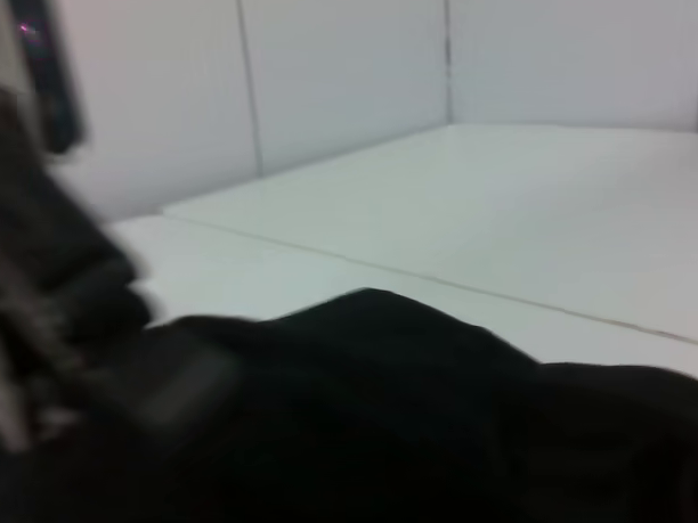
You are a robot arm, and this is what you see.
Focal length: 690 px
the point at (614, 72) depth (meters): 1.002
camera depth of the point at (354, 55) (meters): 1.043
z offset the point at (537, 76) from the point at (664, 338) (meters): 0.693
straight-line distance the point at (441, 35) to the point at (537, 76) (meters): 0.183
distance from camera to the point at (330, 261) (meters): 0.587
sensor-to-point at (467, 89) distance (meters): 1.181
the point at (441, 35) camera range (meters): 1.164
